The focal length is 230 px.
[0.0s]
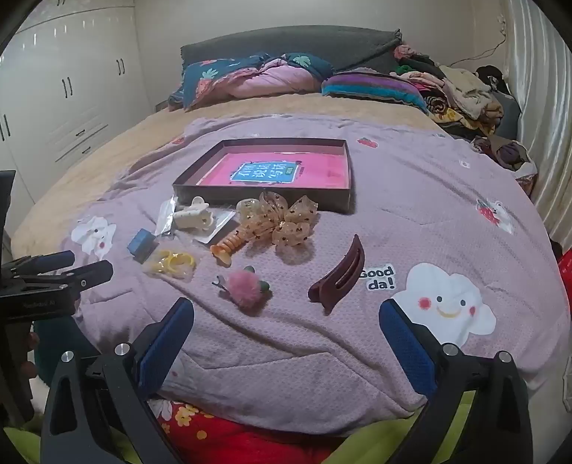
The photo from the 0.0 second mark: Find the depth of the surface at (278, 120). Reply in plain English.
Seen from the camera, the surface at (278, 120) lies at a depth of 70.3 cm.
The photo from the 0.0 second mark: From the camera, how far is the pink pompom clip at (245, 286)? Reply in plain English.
The estimated depth of the pink pompom clip at (245, 286) from the camera is 22.1 cm.
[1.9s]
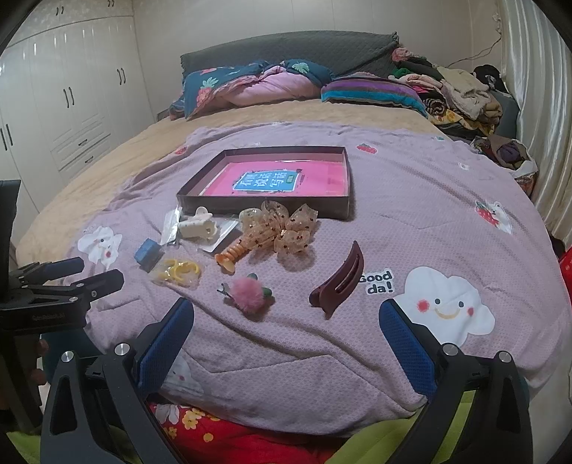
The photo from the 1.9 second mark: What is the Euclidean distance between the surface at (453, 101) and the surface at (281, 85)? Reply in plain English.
The surface at (453, 101) and the surface at (281, 85) are 128.2 cm apart.
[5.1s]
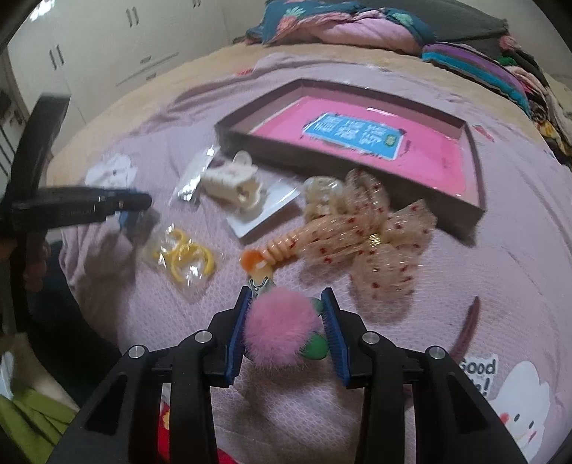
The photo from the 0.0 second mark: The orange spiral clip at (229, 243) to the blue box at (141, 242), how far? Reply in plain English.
Measured in 3D, the distance from the orange spiral clip at (229, 243) to the blue box at (141, 242) is 14.2 cm.
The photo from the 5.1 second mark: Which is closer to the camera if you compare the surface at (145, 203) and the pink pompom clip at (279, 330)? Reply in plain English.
For the surface at (145, 203) versus the pink pompom clip at (279, 330), closer to the camera is the pink pompom clip at (279, 330).
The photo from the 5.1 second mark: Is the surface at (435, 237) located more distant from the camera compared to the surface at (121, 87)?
no
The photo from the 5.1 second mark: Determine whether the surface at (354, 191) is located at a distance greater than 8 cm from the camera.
yes
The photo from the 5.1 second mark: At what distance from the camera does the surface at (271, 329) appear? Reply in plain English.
The range from the camera to the surface at (271, 329) is 9.5 cm.
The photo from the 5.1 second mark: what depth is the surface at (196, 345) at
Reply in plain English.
The range from the camera to the surface at (196, 345) is 6.8 cm.
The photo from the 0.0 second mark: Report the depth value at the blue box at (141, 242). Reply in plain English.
The z-distance from the camera to the blue box at (141, 242) is 29.1 cm.
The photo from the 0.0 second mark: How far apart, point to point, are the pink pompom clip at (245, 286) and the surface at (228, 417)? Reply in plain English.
The straight-line distance between the pink pompom clip at (245, 286) and the surface at (228, 417) is 19.5 cm.
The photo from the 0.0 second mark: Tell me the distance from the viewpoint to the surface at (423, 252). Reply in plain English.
The estimated depth of the surface at (423, 252) from the camera is 26.1 cm.
